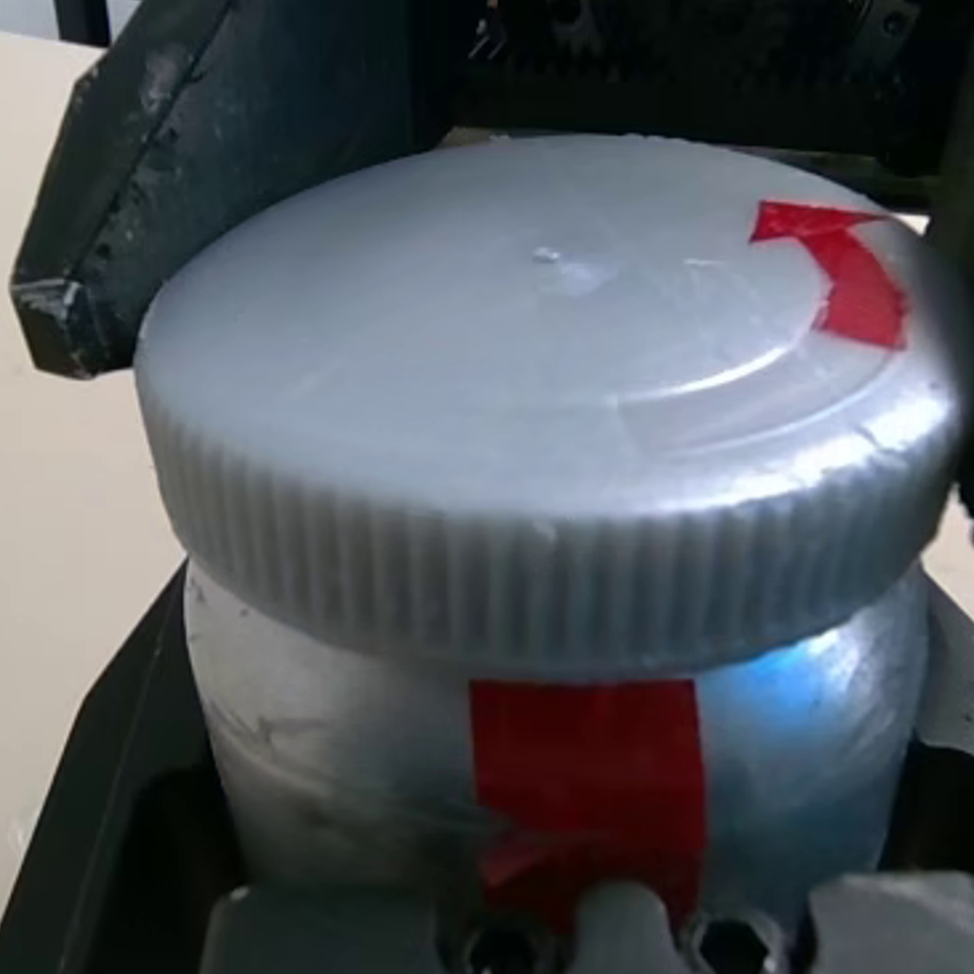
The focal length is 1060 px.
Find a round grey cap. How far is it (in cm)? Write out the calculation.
Position in the image: (533, 405)
Endpoints: (142, 405), (967, 405)
Apparent size = 967 - 142 = 825 px
Physical size: about 5.3 cm
Distance from the camera = focal length * physical size / apparent size = 1060 * 5.3 / 825 = 6.8 cm
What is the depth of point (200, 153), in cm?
9.2
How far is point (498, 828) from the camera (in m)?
0.069
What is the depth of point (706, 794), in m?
0.069
